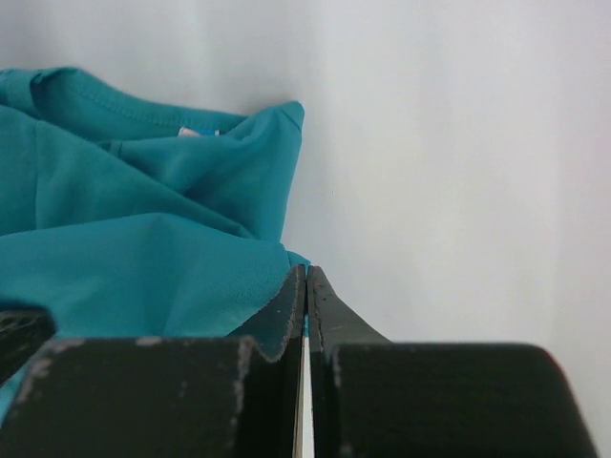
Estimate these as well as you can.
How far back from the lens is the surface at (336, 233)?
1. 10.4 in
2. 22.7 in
1

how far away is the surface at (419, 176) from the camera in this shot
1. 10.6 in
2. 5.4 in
1

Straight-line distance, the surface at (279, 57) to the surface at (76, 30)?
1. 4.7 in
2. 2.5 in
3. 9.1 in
1

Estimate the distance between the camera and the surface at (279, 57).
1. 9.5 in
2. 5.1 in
1

